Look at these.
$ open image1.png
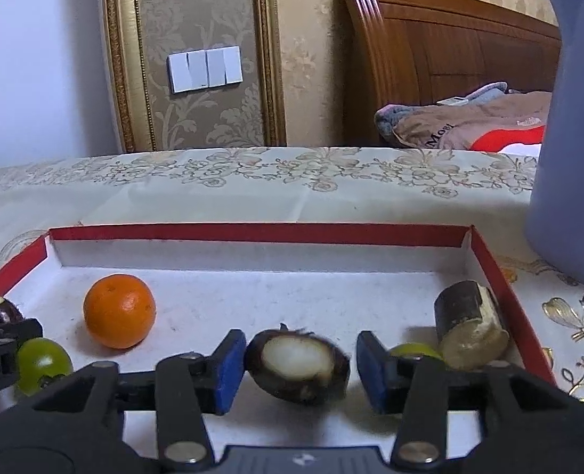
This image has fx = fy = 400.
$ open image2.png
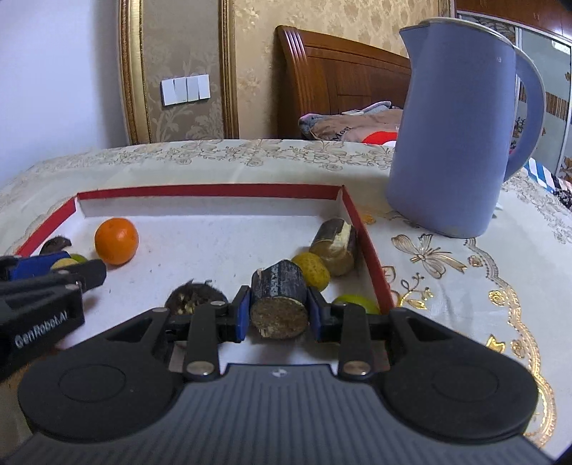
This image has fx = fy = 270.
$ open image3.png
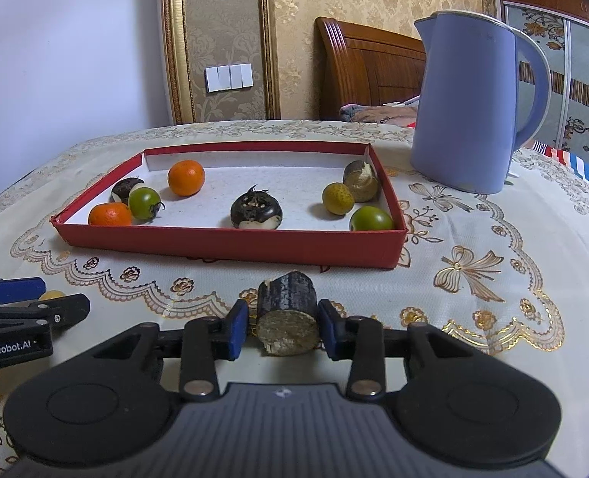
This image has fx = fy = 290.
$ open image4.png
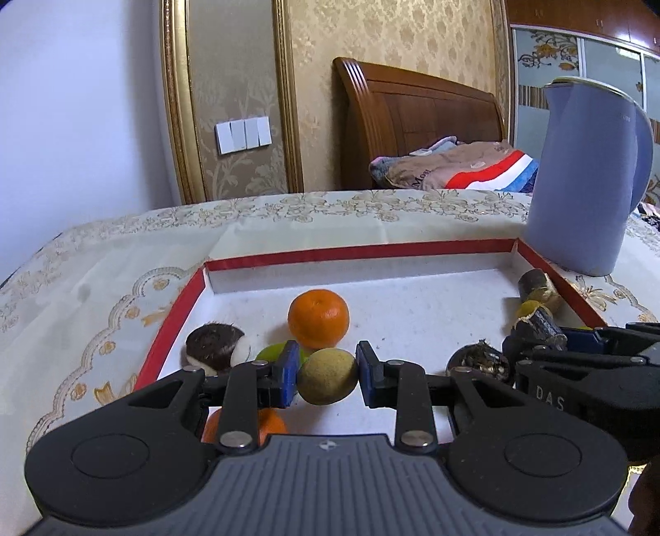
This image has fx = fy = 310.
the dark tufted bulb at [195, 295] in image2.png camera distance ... 14.8 cm
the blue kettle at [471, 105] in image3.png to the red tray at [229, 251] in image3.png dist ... 30.9 cm
